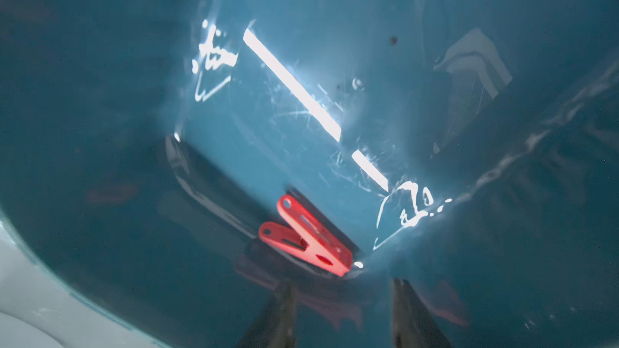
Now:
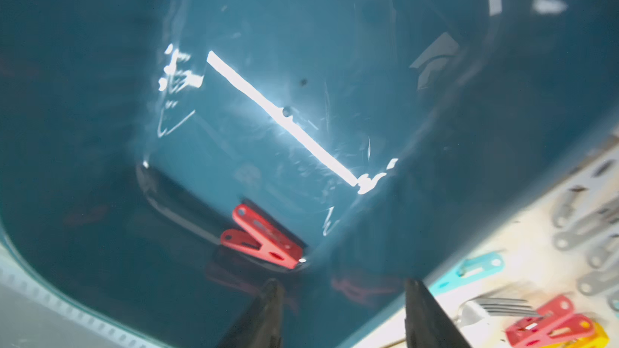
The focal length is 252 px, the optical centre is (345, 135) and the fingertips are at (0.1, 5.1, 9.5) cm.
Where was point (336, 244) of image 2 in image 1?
[399, 254]
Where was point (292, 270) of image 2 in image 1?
[341, 278]
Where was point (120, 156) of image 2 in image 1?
[147, 126]
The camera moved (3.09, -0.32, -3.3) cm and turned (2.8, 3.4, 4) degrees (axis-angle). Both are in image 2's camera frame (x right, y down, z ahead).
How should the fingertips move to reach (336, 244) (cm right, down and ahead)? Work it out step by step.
Same point in image 1: (399, 254)
Lens distortion: small
With the camera's turn undone = (399, 254) rotated by (-2.8, -3.4, -4) degrees = (393, 264)
Parallax in x = 393 - 336 = 57 px
Pixels from centre = 393 - 345 = 48 px
Depth = (focal length * move right - pixels from centre * move ahead) / parallax = (252 * 3.09 - 48 * (-3.3)) / 57 = (778.68 - (-158.4)) / 57 = 937.08 / 57 = 16.4 cm
Right of the camera ≈ -0.6 cm
Down from the camera ≈ 6.6 cm
Offset = (right, down, depth) - fingertips = (-0.6, 6.6, 16.4) - (0.1, 5.1, 9.5) = (-0.7, 1.5, 6.9) cm
Between the fingers? no
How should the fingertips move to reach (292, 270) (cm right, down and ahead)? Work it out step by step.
Same point in image 1: (341, 278)
Lens distortion: small
With the camera's turn undone = (341, 278) rotated by (-2.8, -3.4, -4) degrees = (336, 295)
Parallax in x = 336 - 292 = 44 px
Pixels from centre = 336 - 345 = -9 px
Depth = (focal length * move right - pixels from centre * move ahead) / parallax = (252 * 3.09 - (-9) * (-3.3)) / 44 = (778.68 - 29.7) / 44 = 748.98 / 44 = 17.0 cm
Right of the camera ≈ -3.5 cm
Down from the camera ≈ 8.5 cm
Offset = (right, down, depth) - fingertips = (-3.5, 8.5, 17.0) - (0.1, 5.1, 9.5) = (-3.6, 3.4, 7.5) cm
Between the fingers? no
